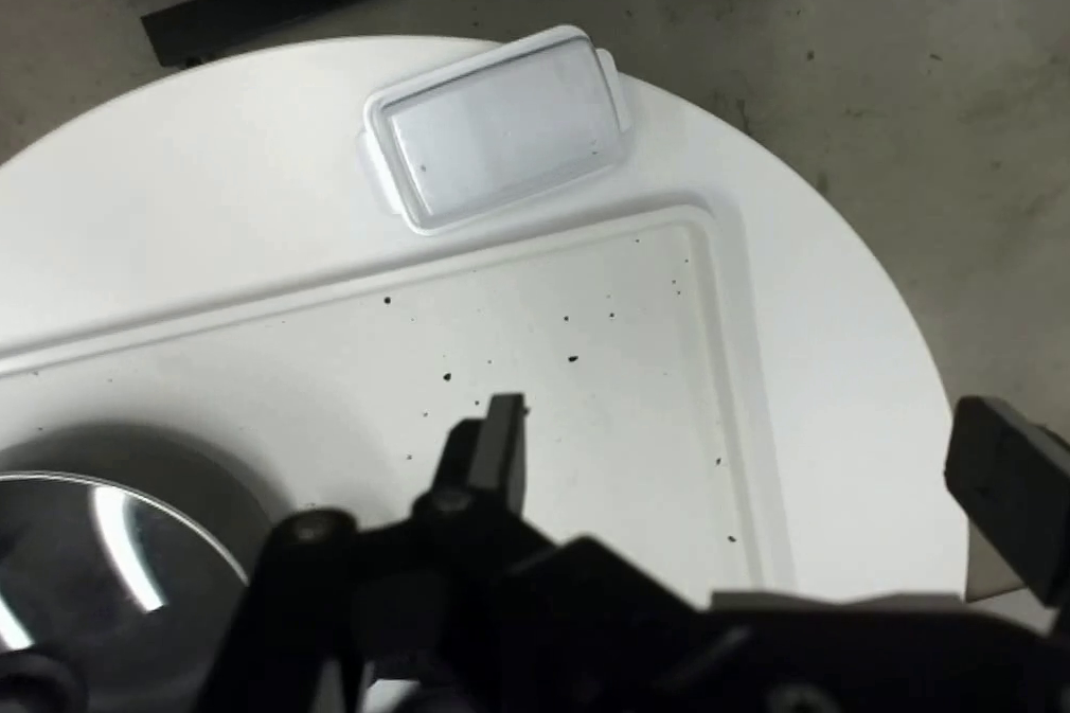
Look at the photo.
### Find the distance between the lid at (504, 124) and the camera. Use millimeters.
Around 480 mm

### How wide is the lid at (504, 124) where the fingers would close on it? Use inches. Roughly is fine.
Around 4 in

